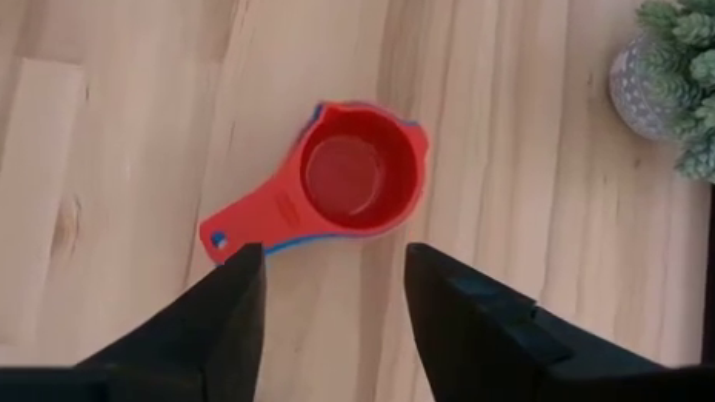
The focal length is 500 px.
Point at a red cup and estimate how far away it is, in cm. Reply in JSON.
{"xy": [340, 190], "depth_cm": 34.3}
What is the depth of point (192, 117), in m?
0.347
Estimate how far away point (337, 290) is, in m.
0.349
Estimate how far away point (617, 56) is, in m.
0.388
